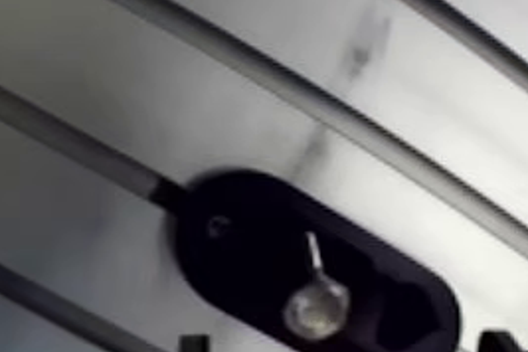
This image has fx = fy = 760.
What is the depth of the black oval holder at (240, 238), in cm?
24.3
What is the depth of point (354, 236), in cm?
24.3
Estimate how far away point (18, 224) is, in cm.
23.7
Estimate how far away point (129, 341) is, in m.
0.254
